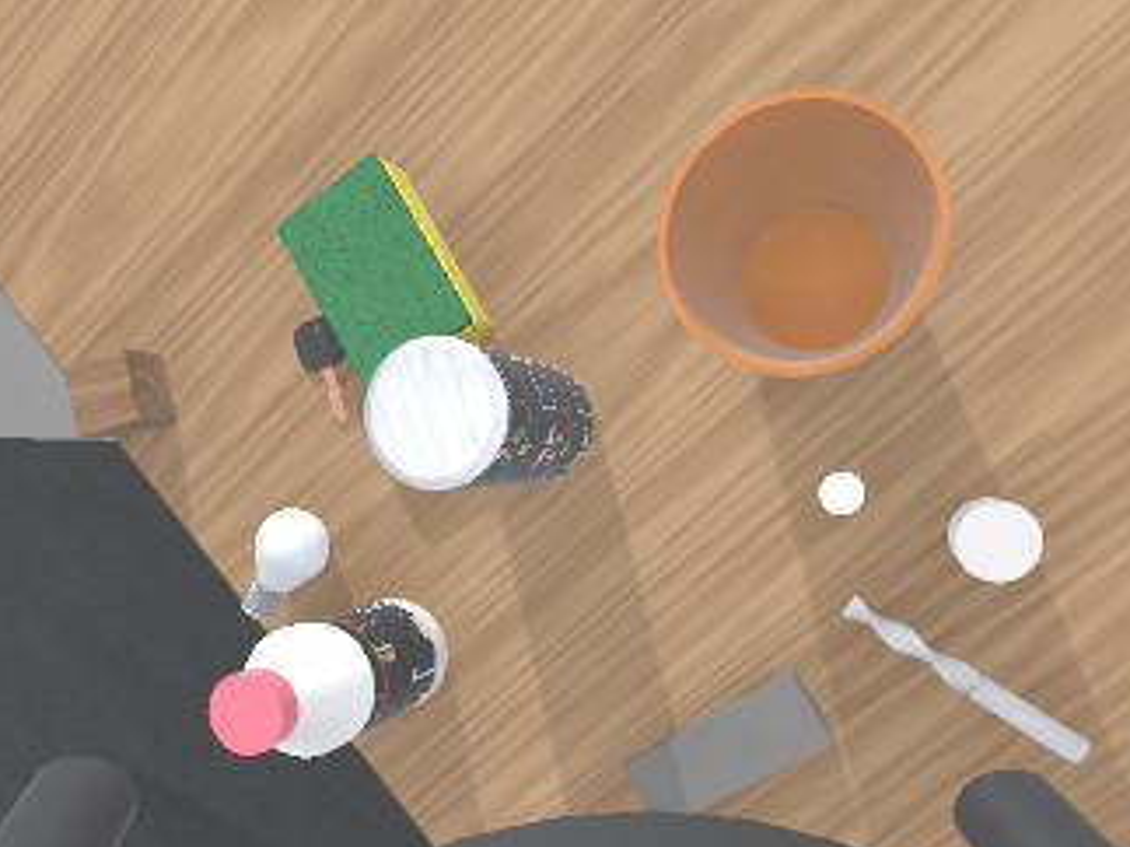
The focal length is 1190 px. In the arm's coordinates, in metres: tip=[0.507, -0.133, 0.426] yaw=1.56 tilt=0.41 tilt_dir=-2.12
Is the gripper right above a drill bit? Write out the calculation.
Drill bit: pixel (977, 687)
Going straight down, the gripper lands at: (795, 544)
Offset right in the image ≈ 0.072 m
Offset up in the image ≈ -0.053 m
Image right, in the arm's axes = (cos(yaw), sin(yaw)) = (cos(1.56), sin(1.56)) = (0.011, 1.000)
Image up, in the arm's axes = (-sin(yaw), cos(yaw)) = (-1.000, 0.011)
Move = offset right × image right + offset up × image up = 0.072 × (0.011, 1.000) + (-0.053) × (-1.000, 0.011) = (0.054, 0.071) m
New position = tip + move = (0.507, -0.133) + (0.054, 0.071) = (0.561, -0.062) m
Distance to move = √(0.054² + 0.071²) = 0.089 m
Lined up (within 0.02 m)? 0.089 ≥ 0.02, so no
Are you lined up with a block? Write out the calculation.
Block: pixel (729, 747)
Going straight down, the gripper lands at: (795, 544)
Offset right in the image ≈ -0.023 m
Offset up in the image ≈ -0.085 m
Image right, in the arm's axes = (cos(yaw), sin(yaw)) = (cos(1.56), sin(1.56)) = (0.011, 1.000)
Image up, in the arm's axes = (-sin(yaw), cos(yaw)) = (-1.000, 0.011)
Move = offset right × image right + offset up × image up = -0.023 × (0.011, 1.000) + (-0.085) × (-1.000, 0.011) = (0.085, -0.024) m
New position = tip + move = (0.507, -0.133) + (0.085, -0.024) = (0.592, -0.157) m
Distance to move = √(0.085² + (-0.024)²) = 0.088 m
Lined up (within 0.02 m)? 0.088 ≥ 0.02, so no
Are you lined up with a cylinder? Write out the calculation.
Cylinder: pixel (995, 540)
Going straight down, the gripper lands at: (795, 544)
Offset right in the image ≈ 0.072 m
Offset up in the image ≈ 0.007 m
Image right, in the arm's axes = (cos(yaw), sin(yaw)) = (cos(1.56), sin(1.56)) = (0.011, 1.000)
Image up, in the arm's axes = (-sin(yaw), cos(yaw)) = (-1.000, 0.011)
Move = offset right × image right + offset up × image up = 0.072 × (0.011, 1.000) + 0.007 × (-1.000, 0.011) = (-0.006, 0.072) m
New position = tip + move = (0.507, -0.133) + (-0.006, 0.072) = (0.501, -0.061) m
Distance to move = √((-0.006)² + 0.072²) = 0.072 m
Lined up (within 0.02 m)? 0.072 ≥ 0.02, so no
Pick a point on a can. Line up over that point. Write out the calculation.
Can: pixel (474, 418)
Going straight down, the gripper lands at: (795, 544)
Offset right in the image ≈ -0.098 m
Offset up in the image ≈ 0.048 m
Image right, in the arm's axes = (cos(yaw), sin(yaw)) = (cos(1.56), sin(1.56)) = (0.011, 1.000)
Image up, in the arm's axes = (-sin(yaw), cos(yaw)) = (-1.000, 0.011)
Move = offset right × image right + offset up × image up = -0.098 × (0.011, 1.000) + 0.048 × (-1.000, 0.011) = (-0.049, -0.097) m
New position = tip + move = (0.507, -0.133) + (-0.049, -0.097) = (0.458, -0.230) m
Distance to move = √((-0.049)² + (-0.097)²) = 0.109 m
Lined up before the move (within 0.02 m)? 0.109 ≥ 0.02, so no
